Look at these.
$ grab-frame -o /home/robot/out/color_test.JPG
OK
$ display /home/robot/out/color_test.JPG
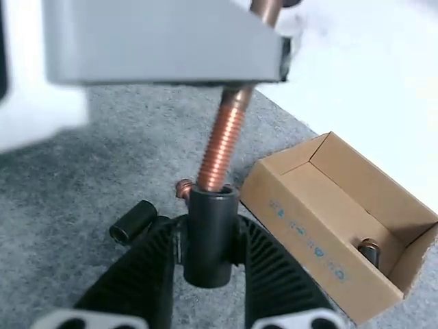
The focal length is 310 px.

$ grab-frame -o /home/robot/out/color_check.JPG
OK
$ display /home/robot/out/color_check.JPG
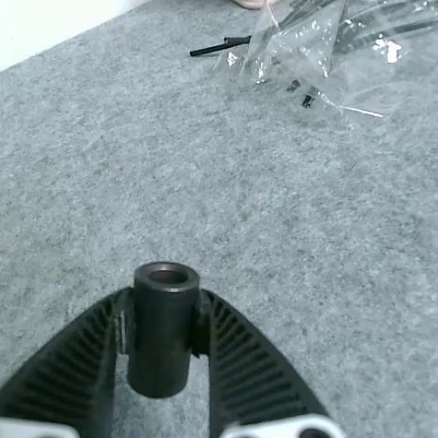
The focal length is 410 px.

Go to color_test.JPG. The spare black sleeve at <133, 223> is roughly 0.7 inches across.
